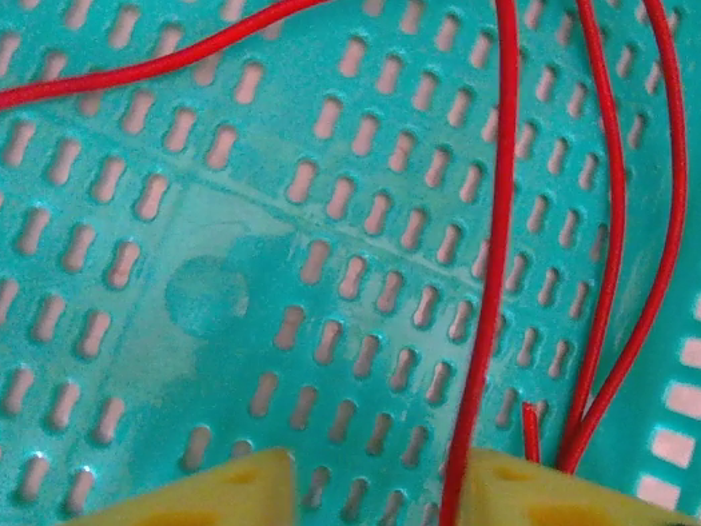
Looking through the camera, the surface at column 242, row 365 is about 11 centimetres away.
In this image, the depth of the surface at column 293, row 20 is roughly 11 centimetres.
In the real scene, the surface at column 505, row 351 and the surface at column 293, row 20 are separated by 9 centimetres, point to point.
